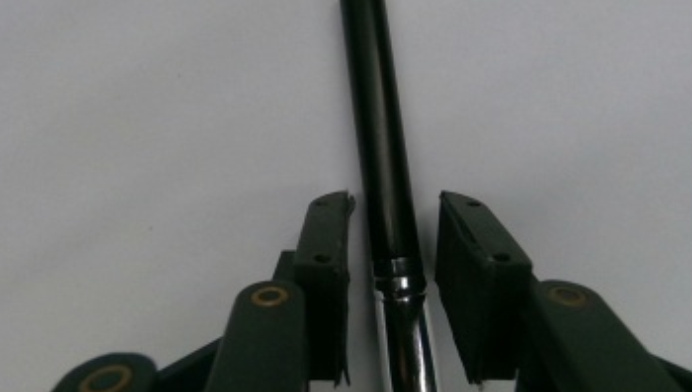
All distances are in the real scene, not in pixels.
* **the spot at (151,327) → the spot at (426,139) length:** 3 in
* **d(the spot at (370,391), the spot at (544,185)):** 3 in
* **the spot at (627,299) z-depth:** 4 in
* **measured depth of the spot at (370,391):** 4 in
* **the spot at (151,327) distance from viewpoint:** 4 in
